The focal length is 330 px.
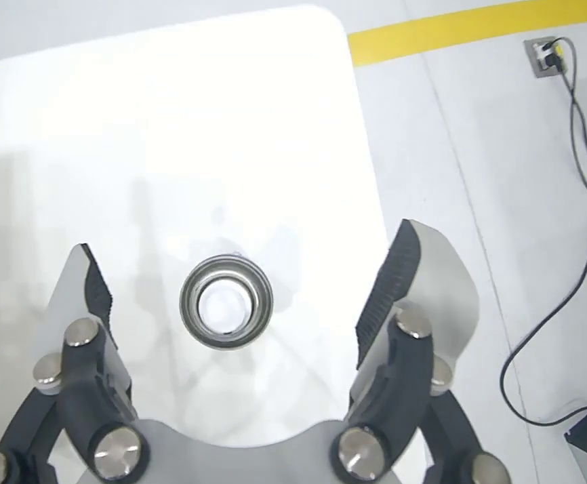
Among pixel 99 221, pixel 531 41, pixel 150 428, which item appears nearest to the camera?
pixel 150 428

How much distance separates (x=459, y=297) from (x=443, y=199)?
2.931 ft

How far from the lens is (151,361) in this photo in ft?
0.801

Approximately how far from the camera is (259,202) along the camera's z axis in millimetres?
256

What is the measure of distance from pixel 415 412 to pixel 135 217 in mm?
231

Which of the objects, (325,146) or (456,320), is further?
(325,146)

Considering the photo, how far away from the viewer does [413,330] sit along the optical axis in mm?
78

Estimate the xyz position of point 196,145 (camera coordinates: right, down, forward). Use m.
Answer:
(-0.078, -0.072, 0.249)

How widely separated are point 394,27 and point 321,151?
0.892 metres

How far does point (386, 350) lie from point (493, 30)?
1.240 m

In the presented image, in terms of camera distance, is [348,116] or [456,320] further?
[348,116]

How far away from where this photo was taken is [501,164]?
36.64 inches

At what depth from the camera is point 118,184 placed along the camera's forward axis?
0.240 metres

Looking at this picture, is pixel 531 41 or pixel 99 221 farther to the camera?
pixel 531 41

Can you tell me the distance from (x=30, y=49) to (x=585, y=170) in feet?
5.223

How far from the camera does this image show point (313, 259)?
0.262m

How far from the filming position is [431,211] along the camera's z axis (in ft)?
2.936

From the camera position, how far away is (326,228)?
0.866 feet

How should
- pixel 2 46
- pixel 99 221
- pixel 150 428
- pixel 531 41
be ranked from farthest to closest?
1. pixel 531 41
2. pixel 2 46
3. pixel 99 221
4. pixel 150 428

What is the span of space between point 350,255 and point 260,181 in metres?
0.091

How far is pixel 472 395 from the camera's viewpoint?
889mm

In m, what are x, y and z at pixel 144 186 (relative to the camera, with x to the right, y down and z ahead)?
(-0.117, -0.039, 0.243)

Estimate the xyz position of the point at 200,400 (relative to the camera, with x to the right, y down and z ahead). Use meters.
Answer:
(-0.070, 0.121, 0.249)
